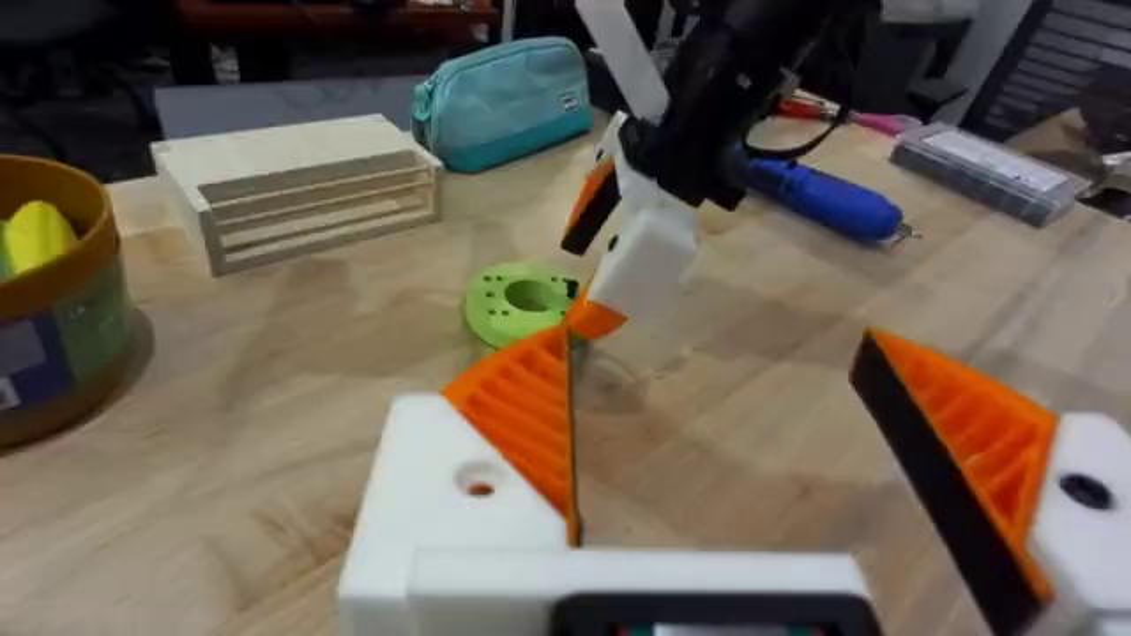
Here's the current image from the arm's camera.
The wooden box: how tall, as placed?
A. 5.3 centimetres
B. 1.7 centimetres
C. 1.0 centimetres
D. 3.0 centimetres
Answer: A.
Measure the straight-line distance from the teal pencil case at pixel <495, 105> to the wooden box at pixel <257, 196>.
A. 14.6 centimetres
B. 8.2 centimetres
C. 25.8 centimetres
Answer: C.
